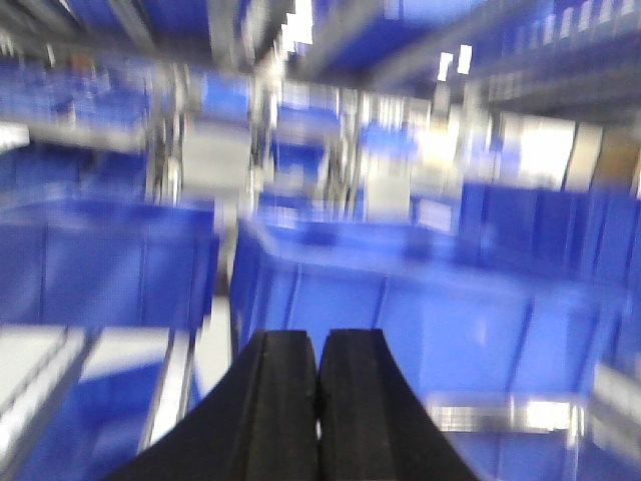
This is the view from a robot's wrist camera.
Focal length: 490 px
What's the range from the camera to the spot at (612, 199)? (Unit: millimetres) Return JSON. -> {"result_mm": 823}
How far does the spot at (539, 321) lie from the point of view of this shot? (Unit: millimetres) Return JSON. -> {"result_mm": 581}
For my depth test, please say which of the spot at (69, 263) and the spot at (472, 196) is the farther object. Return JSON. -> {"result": "spot at (472, 196)"}
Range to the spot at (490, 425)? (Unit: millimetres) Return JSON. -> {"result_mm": 613}
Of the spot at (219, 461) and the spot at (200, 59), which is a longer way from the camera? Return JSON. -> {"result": "spot at (200, 59)"}
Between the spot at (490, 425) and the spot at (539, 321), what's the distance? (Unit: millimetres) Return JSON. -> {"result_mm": 145}
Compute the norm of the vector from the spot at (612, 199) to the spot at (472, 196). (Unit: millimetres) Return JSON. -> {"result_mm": 370}
